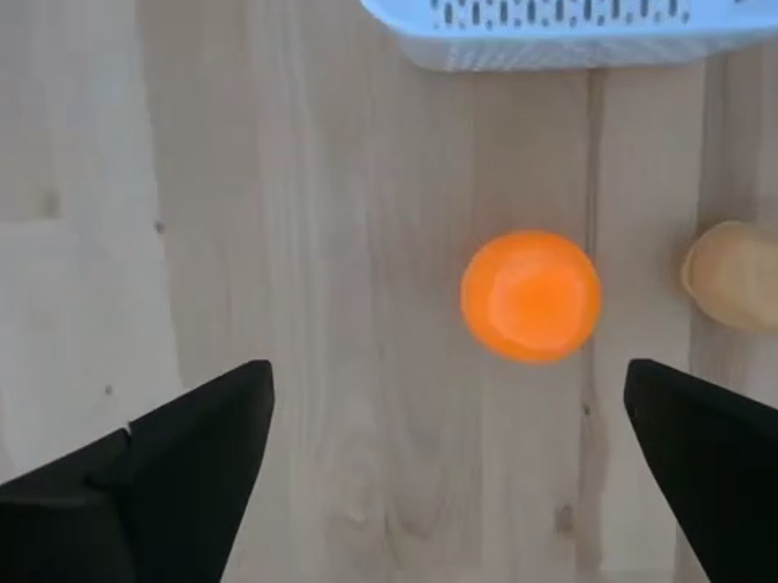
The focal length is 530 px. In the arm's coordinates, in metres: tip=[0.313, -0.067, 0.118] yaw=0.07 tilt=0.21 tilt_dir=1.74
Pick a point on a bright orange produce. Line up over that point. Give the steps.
Bright orange produce: pixel (530, 289)
Spot straight below the gripper: (437, 299)
Offset right in the image ≈ 0.033 m
Offset up in the image ≈ 0.010 m
Image right, in the arm's axes = (cos(yaw), sin(yaw)) = (cos(0.07), sin(0.07)) = (0.998, 0.070)
Image up, in the arm's axes = (-sin(yaw), cos(yaw)) = (-0.070, 0.998)
Move = offset right × image right + offset up × image up = 0.033 × (0.998, 0.070) + 0.010 × (-0.070, 0.998) = (0.032, 0.012) m
Target = tip + move = (0.313, -0.067) + (0.032, 0.012) = (0.345, -0.055) m
Distance to move = √(0.032² + 0.012²) = 0.034 m
Lined up to begin with (within 0.02 m)? 0.034 ≥ 0.02, so no
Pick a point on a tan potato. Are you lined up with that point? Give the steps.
Tan potato: pixel (762, 280)
Spot straight below the gripper: (437, 299)
Offset right in the image ≈ 0.120 m
Offset up in the image ≈ 0.013 m
Image right, in the arm's axes = (cos(yaw), sin(yaw)) = (cos(0.07), sin(0.07)) = (0.998, 0.070)
Image up, in the arm's axes = (-sin(yaw), cos(yaw)) = (-0.070, 0.998)
Move = offset right × image right + offset up × image up = 0.120 × (0.998, 0.070) + 0.013 × (-0.070, 0.998) = (0.119, 0.021) m
Target = tip + move = (0.313, -0.067) + (0.119, 0.021) = (0.432, -0.046) m
Distance to move = √(0.119² + 0.021²) = 0.121 m
Lined up (within 0.02 m)? 0.121 ≥ 0.02, so no
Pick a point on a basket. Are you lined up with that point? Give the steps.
Basket: pixel (459, 34)
Spot straight below the gripper: (437, 299)
Offset right in the image ≈ 0.003 m
Offset up in the image ≈ 0.083 m
Image right, in the arm's axes = (cos(yaw), sin(yaw)) = (cos(0.07), sin(0.07)) = (0.998, 0.070)
Image up, in the arm's axes = (-sin(yaw), cos(yaw)) = (-0.070, 0.998)
Move = offset right × image right + offset up × image up = 0.003 × (0.998, 0.070) + 0.083 × (-0.070, 0.998) = (-0.003, 0.083) m
Target = tip + move = (0.313, -0.067) + (-0.003, 0.083) = (0.310, 0.016) m
Distance to move = √((-0.003)² + 0.083²) = 0.083 m
Lined up (within 0.02 m)? 0.083 ≥ 0.02, so no
